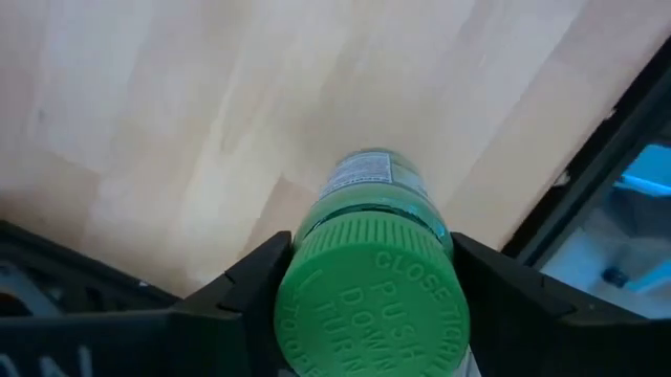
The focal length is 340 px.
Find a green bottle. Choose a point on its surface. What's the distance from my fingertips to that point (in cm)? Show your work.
Where the fingertips would meet: pixel (369, 250), depth ≈ 11.0 cm
Green bottle: pixel (371, 309), depth ≈ 7.5 cm
Forward = object depth − fingertip depth = 7.5 − 11.0 = -3.5 cm
Right of the fingertips ≈ -0.3 cm
Down from the fingertips ≈ 0.7 cm
Distance = √(forward² + right² + down²) = √((-3.5)² + (-0.3)² + 0.7²) = 3.6 cm
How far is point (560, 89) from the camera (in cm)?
17.7
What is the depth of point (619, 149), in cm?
18.4
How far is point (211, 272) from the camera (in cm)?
21.7
